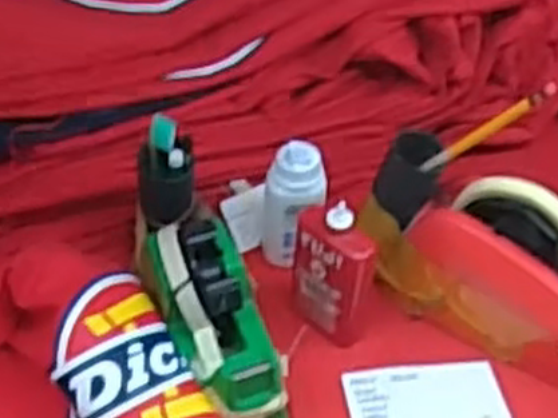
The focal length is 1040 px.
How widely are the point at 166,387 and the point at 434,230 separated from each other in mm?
220

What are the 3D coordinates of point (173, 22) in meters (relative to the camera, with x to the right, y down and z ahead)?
(-0.081, -0.144, 0.790)

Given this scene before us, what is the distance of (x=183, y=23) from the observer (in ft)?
2.595

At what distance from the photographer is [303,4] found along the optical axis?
0.800 meters

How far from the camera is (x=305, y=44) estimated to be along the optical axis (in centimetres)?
80.1

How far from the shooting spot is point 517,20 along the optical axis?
80.8 centimetres

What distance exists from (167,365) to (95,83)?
230 mm

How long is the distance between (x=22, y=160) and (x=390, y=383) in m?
0.307

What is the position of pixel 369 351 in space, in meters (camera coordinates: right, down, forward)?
(0.064, 0.102, 0.753)

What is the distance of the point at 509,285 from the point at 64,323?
301 millimetres

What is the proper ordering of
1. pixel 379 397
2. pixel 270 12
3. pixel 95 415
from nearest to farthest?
1. pixel 95 415
2. pixel 379 397
3. pixel 270 12

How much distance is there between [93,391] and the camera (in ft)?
2.113

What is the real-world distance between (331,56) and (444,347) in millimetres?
232

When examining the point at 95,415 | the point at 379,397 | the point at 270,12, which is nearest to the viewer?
the point at 95,415

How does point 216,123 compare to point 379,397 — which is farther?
point 216,123

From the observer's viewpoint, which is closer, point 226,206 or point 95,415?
point 95,415

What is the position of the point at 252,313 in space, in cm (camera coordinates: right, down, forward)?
(-1.8, 7.1, 71.3)

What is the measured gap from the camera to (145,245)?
731 mm

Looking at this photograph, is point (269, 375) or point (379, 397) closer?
point (269, 375)

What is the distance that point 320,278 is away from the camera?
724mm

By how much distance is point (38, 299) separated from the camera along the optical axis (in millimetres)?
675

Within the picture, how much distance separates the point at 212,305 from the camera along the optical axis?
680mm

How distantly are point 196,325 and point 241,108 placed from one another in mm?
194
